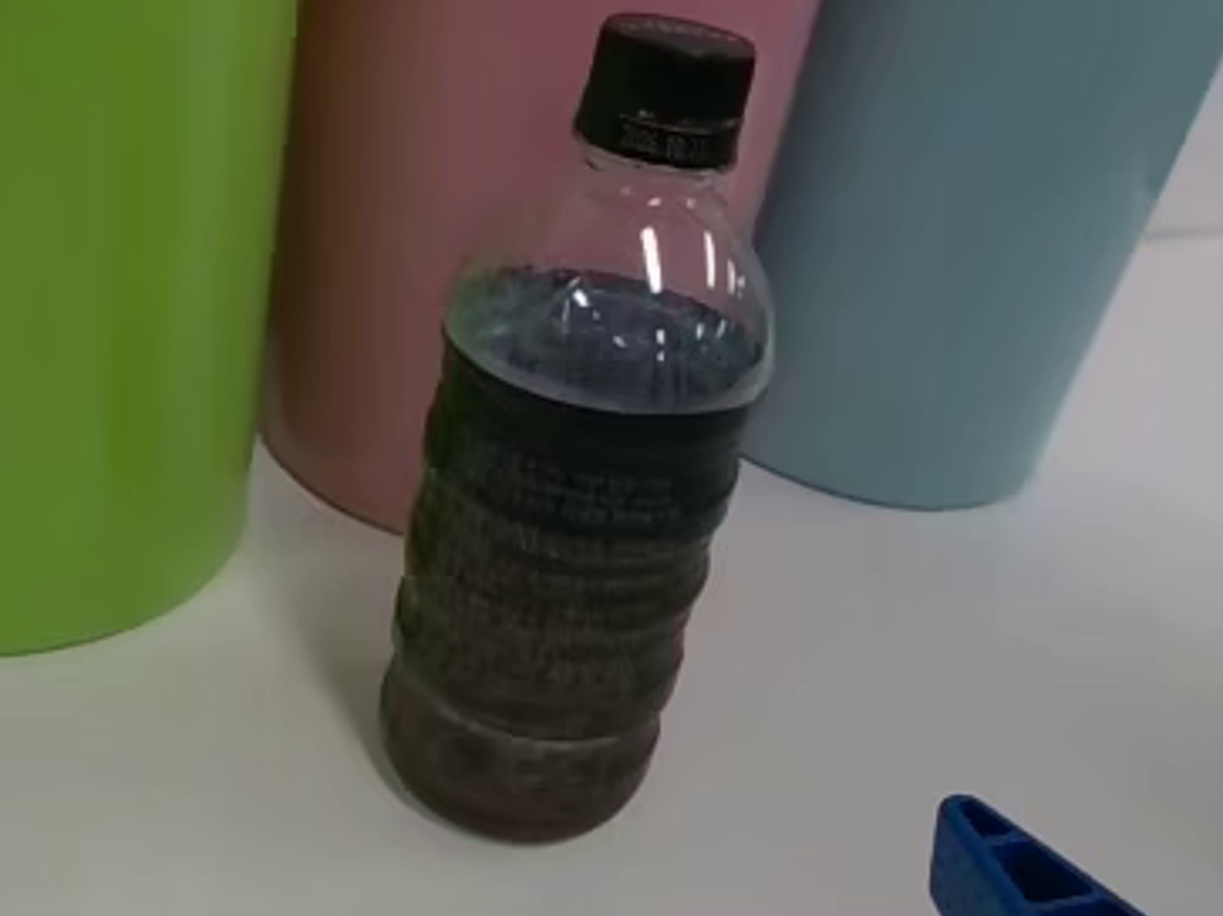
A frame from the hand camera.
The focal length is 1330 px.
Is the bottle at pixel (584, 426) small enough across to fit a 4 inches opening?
yep
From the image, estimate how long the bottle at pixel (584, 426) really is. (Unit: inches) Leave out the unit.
7
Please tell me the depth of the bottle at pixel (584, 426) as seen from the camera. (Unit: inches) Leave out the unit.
10
